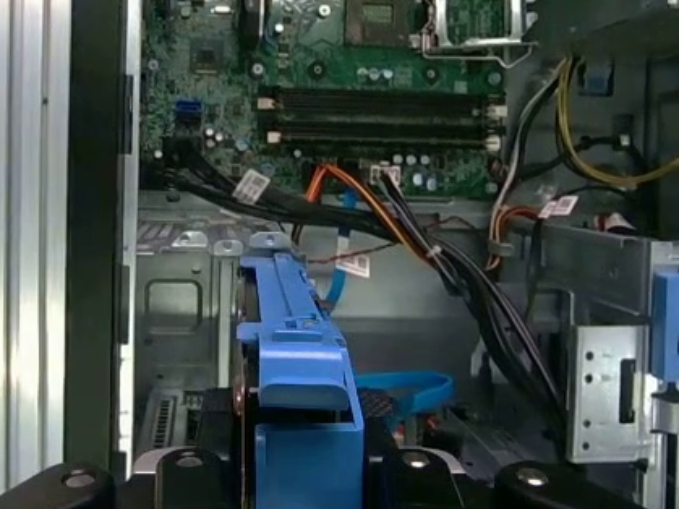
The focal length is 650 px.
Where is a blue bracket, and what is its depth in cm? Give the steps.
Location: (311, 440)
Edge pixels: (261, 407), (357, 399)
Span in the image = sqrt((357 - 261)^2 + (407 - 399)^2) = 96 px
Physical span ≈ 2.0 cm
Depth = focal length * physical span / span in the image = 650 * 2.0 / 96 = 13.5 cm
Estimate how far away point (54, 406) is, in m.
0.422
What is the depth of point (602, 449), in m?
0.280
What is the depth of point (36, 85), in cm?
42.2
